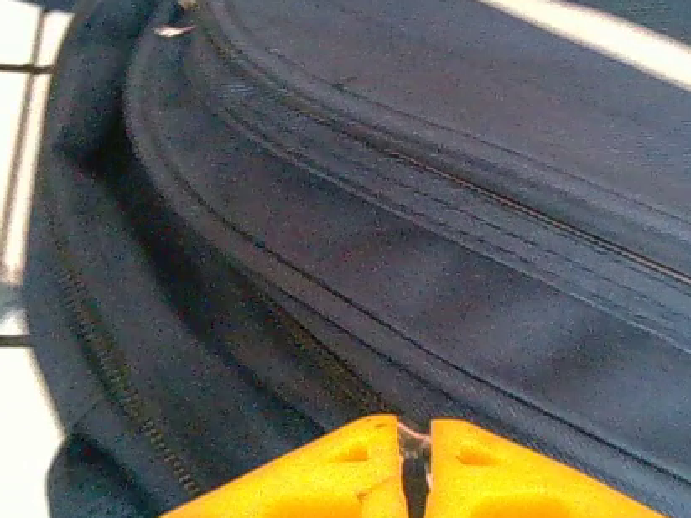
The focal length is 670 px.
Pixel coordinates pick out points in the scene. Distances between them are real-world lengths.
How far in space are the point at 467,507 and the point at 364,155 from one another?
0.10 metres

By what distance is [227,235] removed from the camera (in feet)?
0.58

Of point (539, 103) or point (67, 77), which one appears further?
point (67, 77)

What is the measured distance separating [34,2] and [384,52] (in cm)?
16.5

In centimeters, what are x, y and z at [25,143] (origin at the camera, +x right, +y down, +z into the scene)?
(-11.3, -4.1, 24.1)

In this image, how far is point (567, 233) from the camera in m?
0.15

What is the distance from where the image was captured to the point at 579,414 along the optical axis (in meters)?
0.15

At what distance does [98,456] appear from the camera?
197 millimetres

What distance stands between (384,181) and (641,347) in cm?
7.2

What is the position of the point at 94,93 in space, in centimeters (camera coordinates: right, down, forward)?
(-7.9, -5.3, 21.4)

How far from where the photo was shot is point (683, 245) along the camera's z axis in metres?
0.14

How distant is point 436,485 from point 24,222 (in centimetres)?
20.2

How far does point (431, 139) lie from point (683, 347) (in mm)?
75

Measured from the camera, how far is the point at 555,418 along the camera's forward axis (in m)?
0.15

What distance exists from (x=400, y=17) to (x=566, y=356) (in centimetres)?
9.4

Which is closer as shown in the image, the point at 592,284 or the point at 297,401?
the point at 592,284

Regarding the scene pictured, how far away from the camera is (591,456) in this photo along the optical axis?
150 millimetres

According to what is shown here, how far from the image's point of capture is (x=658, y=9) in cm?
16.2

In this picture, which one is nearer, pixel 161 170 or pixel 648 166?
pixel 648 166

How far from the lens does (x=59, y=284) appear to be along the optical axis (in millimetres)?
205

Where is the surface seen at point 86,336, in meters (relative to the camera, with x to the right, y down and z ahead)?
(-0.075, 0.022, 0.200)
